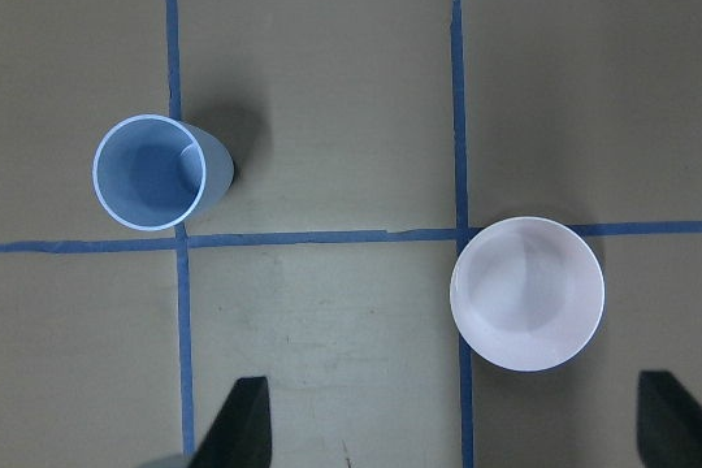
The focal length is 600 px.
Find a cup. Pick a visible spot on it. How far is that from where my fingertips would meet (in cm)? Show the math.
Where the fingertips would meet: at (449, 387), depth ≈ 16.0 cm
Cup: at (160, 169), depth ≈ 49.6 cm
Forward = object depth − fingertip depth = 49.6 − 16.0 = 33.6 cm
Right of the fingertips ≈ -21.1 cm
Down from the fingertips ≈ -5.9 cm
Distance = √(forward² + right² + down²) = √(33.6² + (-21.1)² + (-5.9)²) = 40.1 cm
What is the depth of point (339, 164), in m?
0.51
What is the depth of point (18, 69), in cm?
51.6
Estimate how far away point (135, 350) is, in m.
0.52
